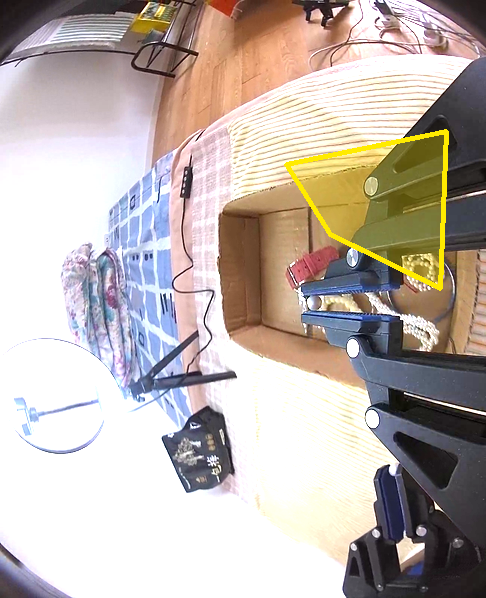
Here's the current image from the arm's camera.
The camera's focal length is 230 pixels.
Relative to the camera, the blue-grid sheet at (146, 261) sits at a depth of 71 centimeters.
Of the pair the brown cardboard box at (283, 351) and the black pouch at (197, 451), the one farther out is the black pouch.
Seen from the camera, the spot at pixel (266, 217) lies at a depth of 28 centimeters.
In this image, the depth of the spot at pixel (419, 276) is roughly 16 centimeters.
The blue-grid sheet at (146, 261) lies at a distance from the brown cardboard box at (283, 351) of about 63 centimeters.
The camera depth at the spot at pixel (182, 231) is 46 centimeters.
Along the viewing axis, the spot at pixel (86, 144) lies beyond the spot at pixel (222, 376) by 53 centimeters.
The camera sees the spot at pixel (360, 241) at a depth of 7 centimeters.
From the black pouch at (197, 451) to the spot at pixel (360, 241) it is 55 centimeters.
